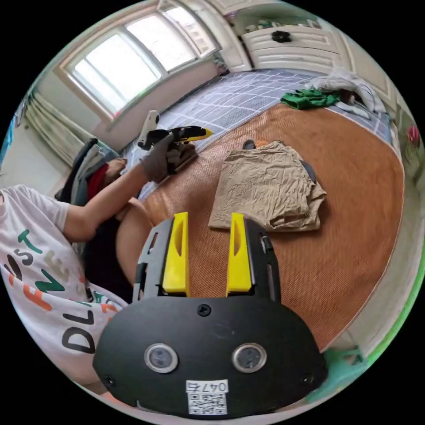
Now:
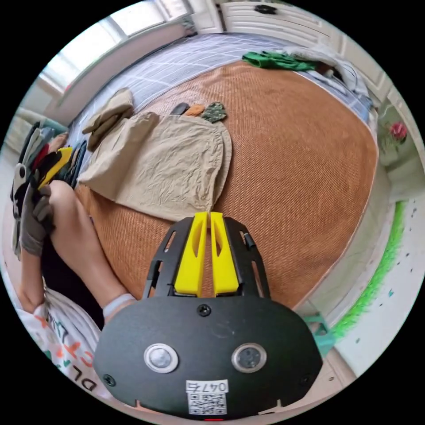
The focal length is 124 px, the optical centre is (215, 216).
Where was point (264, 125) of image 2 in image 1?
[316, 170]
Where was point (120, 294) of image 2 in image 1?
hidden
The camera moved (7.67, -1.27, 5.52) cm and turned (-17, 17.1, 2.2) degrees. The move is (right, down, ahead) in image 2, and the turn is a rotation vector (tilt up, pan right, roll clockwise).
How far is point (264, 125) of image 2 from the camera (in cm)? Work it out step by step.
Same point in image 1: (316, 170)
Lens distortion: too large to triangulate
Depth ≈ 22.5 cm
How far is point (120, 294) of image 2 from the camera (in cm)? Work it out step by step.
Same point in image 1: hidden, so can't triangulate
Depth ≈ 19.2 cm
